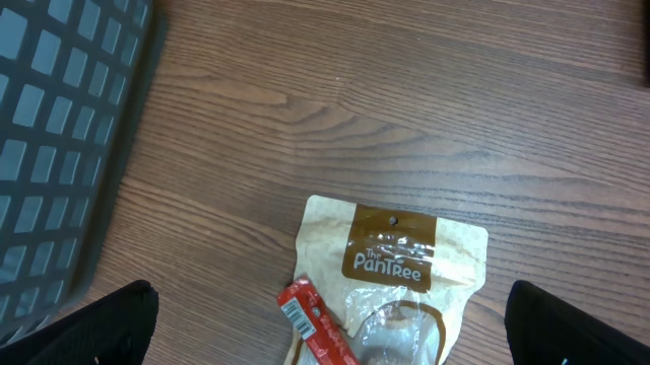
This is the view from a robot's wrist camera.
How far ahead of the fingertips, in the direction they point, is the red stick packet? Roughly 13.4cm
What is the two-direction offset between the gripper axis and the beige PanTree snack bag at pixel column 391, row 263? 5.5cm right; 11.0cm down
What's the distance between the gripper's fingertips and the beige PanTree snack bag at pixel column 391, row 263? Roughly 19.3cm
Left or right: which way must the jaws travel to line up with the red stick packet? Left
